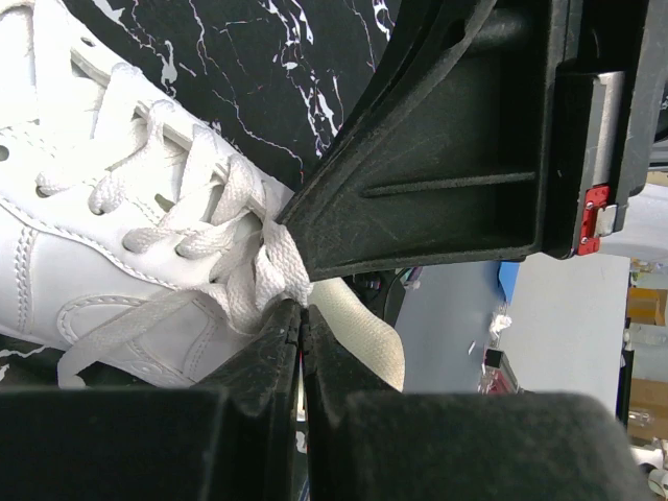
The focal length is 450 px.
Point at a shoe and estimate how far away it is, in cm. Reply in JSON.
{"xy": [75, 230], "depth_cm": 12.3}
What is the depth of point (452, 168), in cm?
13.1
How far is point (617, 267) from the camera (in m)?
2.174
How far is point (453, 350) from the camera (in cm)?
62.9
